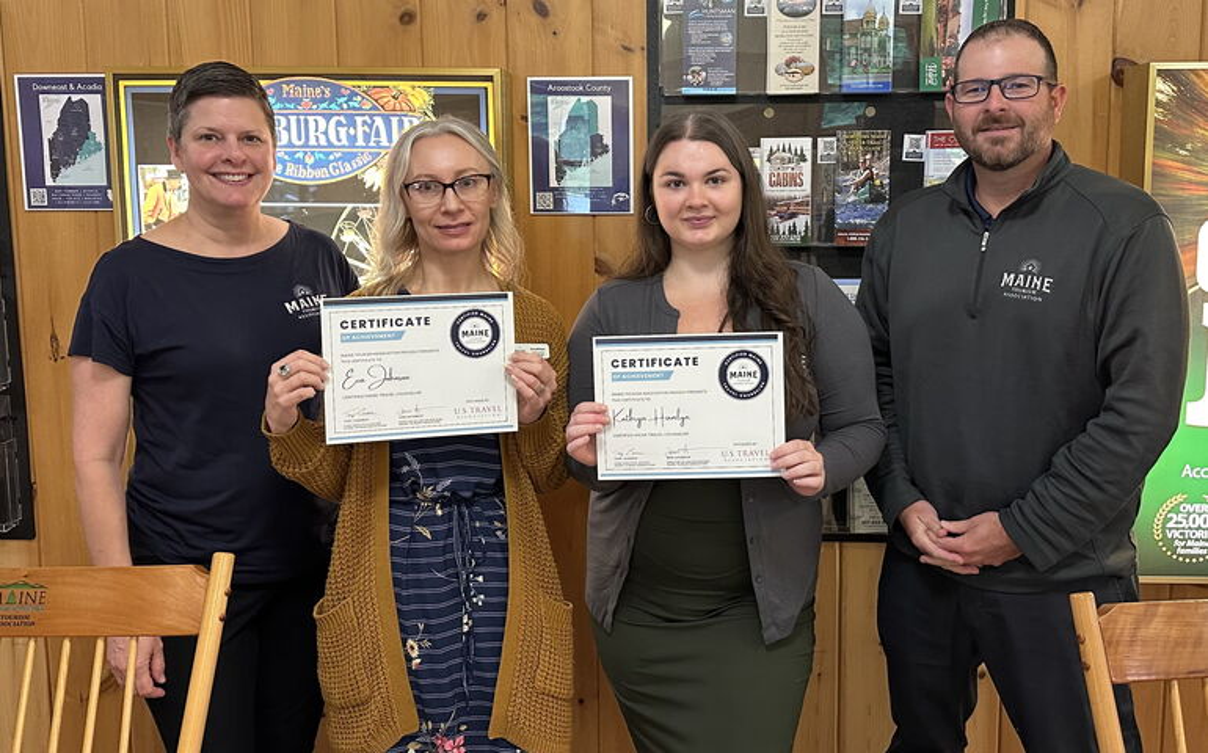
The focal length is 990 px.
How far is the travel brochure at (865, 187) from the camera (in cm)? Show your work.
Opposite edges: (863, 130), (860, 246)
Physical span ≈ 26.6 cm
Span in the image = √((863 - 860)² + (246 - 130)²) = 116 px
Distance from the camera = focal length · physical span / span in the image = 990 · 26.6 / 116 = 227.0 cm
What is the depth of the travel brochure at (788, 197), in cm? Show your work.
Opposite edges: (786, 137), (785, 244)
Physical span ≈ 24.7 cm
Span in the image = √((786 - 785)² + (244 - 137)²) = 107 px
Distance from the camera = focal length · physical span / span in the image = 990 · 24.7 / 107 = 228.5 cm
